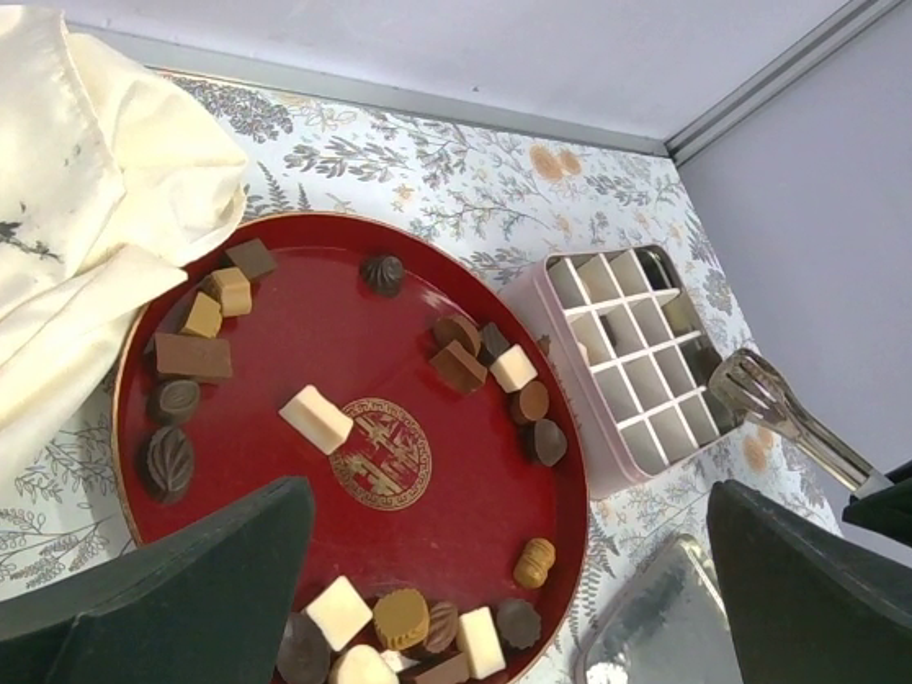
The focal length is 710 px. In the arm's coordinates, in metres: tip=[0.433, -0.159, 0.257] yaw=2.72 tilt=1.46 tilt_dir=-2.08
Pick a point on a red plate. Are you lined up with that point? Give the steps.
Red plate: pixel (437, 499)
Going straight down, the gripper lands at: (168, 666)
Offset right in the image ≈ 0.130 m
Offset up in the image ≈ 0.114 m
Image right, in the arm's axes = (cos(yaw), sin(yaw)) = (cos(2.72), sin(2.72)) = (-0.912, 0.409)
Image up, in the arm's axes = (-sin(yaw), cos(yaw)) = (-0.409, -0.912)
Move = offset right · image right + offset up · image up = 0.130 · (-0.912, 0.409) + 0.114 · (-0.409, -0.912) = (-0.165, -0.051) m
Goal = tip + move = (0.433, -0.159) + (-0.165, -0.051) = (0.268, -0.210) m
Distance to move = √((-0.165)² + (-0.051)²) = 0.173 m
Lined up (within 0.02 m)? 0.173 ≥ 0.02, so no
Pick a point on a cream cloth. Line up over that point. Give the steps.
Cream cloth: pixel (33, 171)
Going straight down, the gripper lands at: (168, 666)
Offset right in the image ≈ -0.119 m
Offset up in the image ≈ 0.180 m
Image right, in the arm's axes = (cos(yaw), sin(yaw)) = (cos(2.72), sin(2.72)) = (-0.912, 0.409)
Image up, in the arm's axes = (-sin(yaw), cos(yaw)) = (-0.409, -0.912)
Move = offset right · image right + offset up · image up = -0.119 · (-0.912, 0.409) + 0.180 · (-0.409, -0.912) = (0.035, -0.213) m
Goal = tip + move = (0.433, -0.159) + (0.035, -0.213) = (0.468, -0.372) m
Distance to move = √(0.035² + (-0.213)²) = 0.216 m
Lined up already (within 0.02 m)? 0.216 ≥ 0.02, so no
